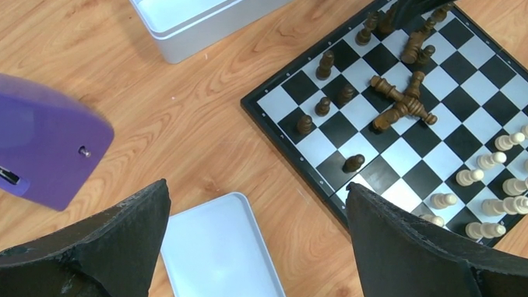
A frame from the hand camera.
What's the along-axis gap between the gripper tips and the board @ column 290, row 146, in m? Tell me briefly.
0.15 m forward.
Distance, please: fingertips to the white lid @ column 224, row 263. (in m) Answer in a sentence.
Distance is 0.22 m.
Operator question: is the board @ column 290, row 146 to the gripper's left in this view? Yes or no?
no
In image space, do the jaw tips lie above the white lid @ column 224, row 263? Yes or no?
Yes.
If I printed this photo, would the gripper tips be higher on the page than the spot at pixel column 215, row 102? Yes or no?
No.
